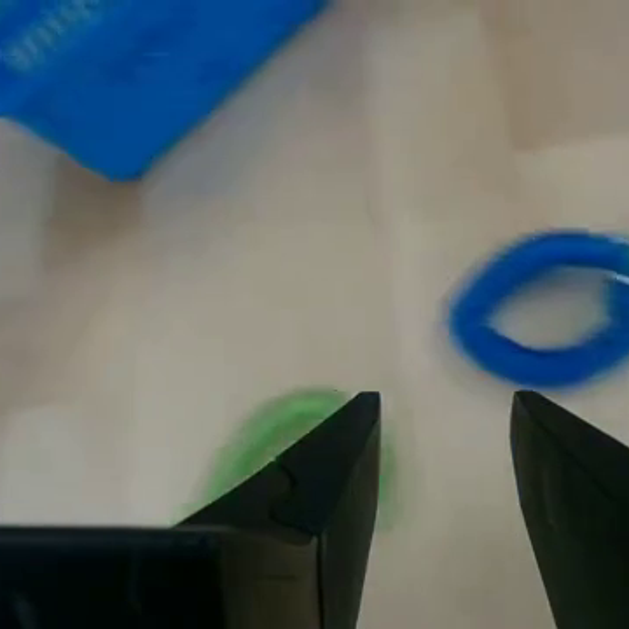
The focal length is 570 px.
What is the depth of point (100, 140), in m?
0.205
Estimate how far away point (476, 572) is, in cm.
14.1
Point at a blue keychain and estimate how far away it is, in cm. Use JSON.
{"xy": [561, 366], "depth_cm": 15.1}
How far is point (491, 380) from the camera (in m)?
0.159
